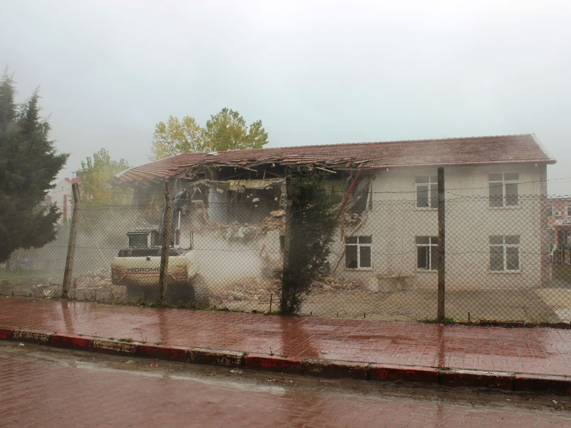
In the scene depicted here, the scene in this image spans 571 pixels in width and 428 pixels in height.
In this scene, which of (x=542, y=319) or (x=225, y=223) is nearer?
(x=542, y=319)

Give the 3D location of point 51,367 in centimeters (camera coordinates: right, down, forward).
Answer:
(-271, 178, 558)

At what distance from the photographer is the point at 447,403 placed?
4.41 meters

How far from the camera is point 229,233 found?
22.1 metres

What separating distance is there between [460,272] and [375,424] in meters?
17.2

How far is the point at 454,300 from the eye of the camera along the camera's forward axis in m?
17.8

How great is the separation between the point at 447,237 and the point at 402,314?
374 inches

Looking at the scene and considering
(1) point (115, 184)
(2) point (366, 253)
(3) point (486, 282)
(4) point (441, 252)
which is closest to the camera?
(4) point (441, 252)

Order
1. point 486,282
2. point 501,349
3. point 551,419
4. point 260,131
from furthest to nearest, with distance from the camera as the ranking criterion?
point 260,131 → point 486,282 → point 501,349 → point 551,419

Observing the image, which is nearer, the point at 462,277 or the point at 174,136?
the point at 462,277

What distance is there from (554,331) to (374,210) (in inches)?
588

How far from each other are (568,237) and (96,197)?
114 ft

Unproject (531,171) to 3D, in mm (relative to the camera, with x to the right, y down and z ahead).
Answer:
(11150, -1935, 21999)

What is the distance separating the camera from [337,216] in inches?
346

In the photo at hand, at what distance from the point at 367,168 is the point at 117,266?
13.4m

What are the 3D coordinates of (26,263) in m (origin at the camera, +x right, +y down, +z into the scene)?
(-10.12, 1.93, 18.78)

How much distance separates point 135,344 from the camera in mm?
6190

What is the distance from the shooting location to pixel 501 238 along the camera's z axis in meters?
21.1

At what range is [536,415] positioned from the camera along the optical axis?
4.09 m

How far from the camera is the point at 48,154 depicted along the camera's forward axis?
15.2 meters

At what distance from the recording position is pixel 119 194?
3082cm

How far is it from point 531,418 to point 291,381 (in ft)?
7.44
